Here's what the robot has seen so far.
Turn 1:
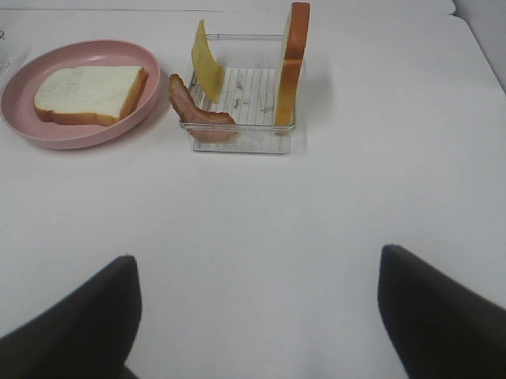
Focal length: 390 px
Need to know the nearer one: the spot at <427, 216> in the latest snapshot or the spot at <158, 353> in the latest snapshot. the spot at <158, 353> in the latest snapshot
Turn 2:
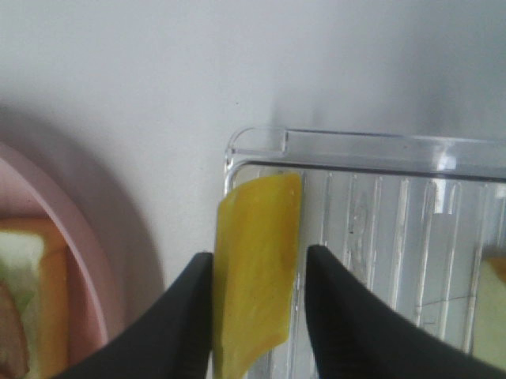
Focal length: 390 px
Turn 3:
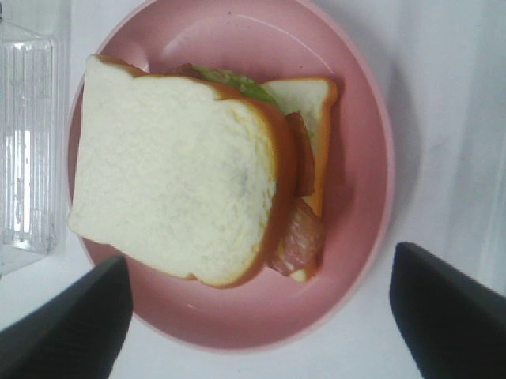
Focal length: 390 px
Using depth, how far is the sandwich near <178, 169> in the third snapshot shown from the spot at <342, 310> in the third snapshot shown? around 5 inches
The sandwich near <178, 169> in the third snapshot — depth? around 8 inches
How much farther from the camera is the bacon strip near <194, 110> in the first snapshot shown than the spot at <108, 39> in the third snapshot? 8 inches
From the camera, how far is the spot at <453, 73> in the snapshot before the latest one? around 7 inches
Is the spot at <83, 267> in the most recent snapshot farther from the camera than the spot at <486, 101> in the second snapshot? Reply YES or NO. YES
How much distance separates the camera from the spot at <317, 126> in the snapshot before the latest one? around 7 inches
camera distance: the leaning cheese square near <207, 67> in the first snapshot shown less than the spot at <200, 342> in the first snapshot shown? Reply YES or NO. NO
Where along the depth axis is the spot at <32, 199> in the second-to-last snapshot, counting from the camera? around 8 inches
